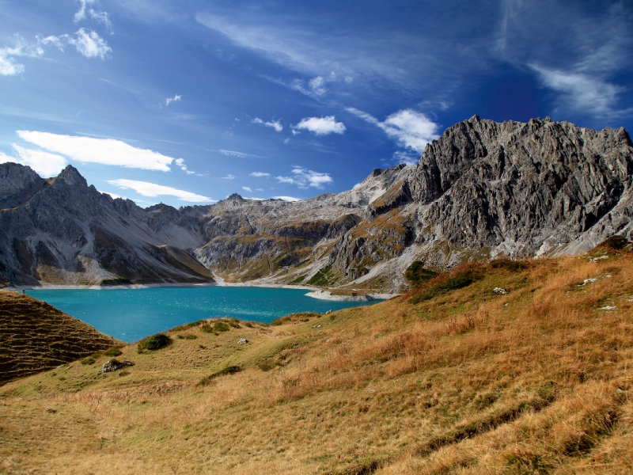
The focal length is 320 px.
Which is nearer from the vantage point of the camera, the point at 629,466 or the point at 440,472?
the point at 629,466

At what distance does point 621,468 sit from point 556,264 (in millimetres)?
21146

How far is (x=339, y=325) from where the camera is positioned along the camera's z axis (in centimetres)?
3253

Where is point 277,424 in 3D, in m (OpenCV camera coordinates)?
(-1.66, 7.92, 13.36)

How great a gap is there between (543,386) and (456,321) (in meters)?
8.96

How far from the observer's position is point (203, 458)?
1263 cm

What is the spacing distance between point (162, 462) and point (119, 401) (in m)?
14.0

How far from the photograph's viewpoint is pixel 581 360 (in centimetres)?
982

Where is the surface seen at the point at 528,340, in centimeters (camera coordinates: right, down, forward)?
(877, 425, 1308)

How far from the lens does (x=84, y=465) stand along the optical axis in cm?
1384

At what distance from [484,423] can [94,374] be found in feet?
117

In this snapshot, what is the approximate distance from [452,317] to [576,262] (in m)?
10.4

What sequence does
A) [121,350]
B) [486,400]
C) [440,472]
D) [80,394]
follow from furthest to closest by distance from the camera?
[121,350] > [80,394] > [486,400] > [440,472]

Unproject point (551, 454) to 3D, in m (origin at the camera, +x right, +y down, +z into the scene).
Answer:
(4.81, 4.43, 6.46)

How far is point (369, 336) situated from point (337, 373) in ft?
21.1

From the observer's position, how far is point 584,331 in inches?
468

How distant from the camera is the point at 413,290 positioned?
94.6ft

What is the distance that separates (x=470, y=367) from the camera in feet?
39.6

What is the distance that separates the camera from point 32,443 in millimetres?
15508

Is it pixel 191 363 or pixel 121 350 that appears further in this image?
pixel 121 350

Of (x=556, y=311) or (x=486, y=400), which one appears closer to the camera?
(x=486, y=400)

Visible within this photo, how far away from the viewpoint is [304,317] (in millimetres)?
51375

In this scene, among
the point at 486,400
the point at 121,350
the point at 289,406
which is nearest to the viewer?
the point at 486,400
